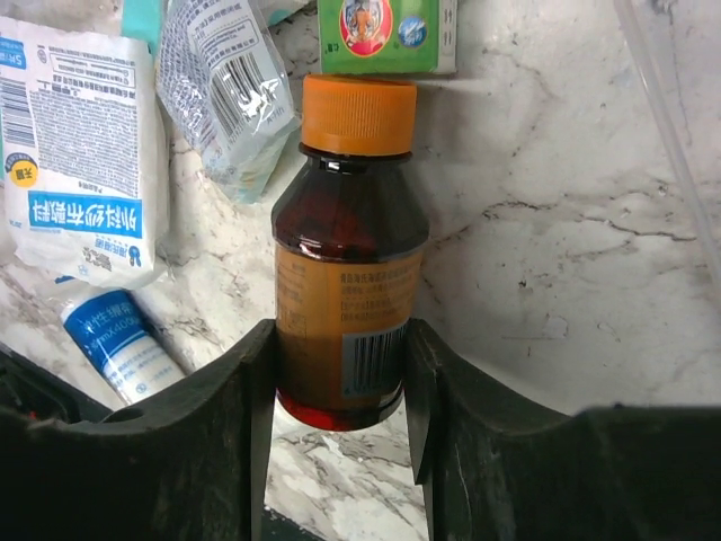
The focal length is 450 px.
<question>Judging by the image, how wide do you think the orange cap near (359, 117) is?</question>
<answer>I'd estimate 1.7 cm.</answer>
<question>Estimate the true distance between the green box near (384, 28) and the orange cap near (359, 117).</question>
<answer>Around 2.4 cm.</answer>
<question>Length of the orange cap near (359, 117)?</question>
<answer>That's around 2.7 cm.</answer>
